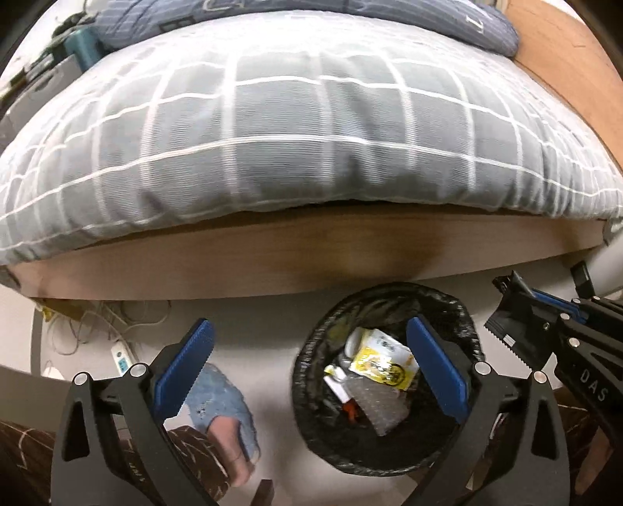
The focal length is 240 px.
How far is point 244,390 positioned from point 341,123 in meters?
0.550

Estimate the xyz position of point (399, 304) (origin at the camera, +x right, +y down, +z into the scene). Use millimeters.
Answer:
(138, 75, 344)

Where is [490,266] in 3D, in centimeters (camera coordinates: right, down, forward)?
(30.7, 1.7, 32.3)

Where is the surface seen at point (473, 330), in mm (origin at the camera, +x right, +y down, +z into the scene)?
(249, 113, 289)

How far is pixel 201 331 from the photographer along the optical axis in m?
0.098

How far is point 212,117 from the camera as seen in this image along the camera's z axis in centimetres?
9.8

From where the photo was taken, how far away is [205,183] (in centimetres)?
10.7

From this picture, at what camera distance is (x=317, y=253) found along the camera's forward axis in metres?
0.223

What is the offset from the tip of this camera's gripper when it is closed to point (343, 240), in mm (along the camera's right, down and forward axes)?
(29, -48, 75)

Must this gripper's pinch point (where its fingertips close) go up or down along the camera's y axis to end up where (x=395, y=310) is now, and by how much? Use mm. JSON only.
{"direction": "down", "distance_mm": 51}

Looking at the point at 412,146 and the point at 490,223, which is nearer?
the point at 412,146

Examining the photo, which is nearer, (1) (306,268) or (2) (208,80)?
(2) (208,80)

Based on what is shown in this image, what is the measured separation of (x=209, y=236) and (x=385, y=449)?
1.217ft

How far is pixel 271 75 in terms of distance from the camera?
0.329ft

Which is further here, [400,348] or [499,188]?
[400,348]

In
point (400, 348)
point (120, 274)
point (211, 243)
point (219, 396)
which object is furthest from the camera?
point (219, 396)

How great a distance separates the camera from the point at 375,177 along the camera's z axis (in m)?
0.120

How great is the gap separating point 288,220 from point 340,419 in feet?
1.141

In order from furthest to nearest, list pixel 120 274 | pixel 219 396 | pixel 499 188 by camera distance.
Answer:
1. pixel 219 396
2. pixel 120 274
3. pixel 499 188

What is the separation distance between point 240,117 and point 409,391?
465mm

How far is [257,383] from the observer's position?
48.3 centimetres

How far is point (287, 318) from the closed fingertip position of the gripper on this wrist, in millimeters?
439

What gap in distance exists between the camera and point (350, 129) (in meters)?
0.106

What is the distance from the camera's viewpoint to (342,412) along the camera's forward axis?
0.388 metres

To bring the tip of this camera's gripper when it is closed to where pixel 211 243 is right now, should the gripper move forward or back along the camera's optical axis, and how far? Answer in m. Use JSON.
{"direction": "forward", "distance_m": 0.057}

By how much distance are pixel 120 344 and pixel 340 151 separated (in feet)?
2.333
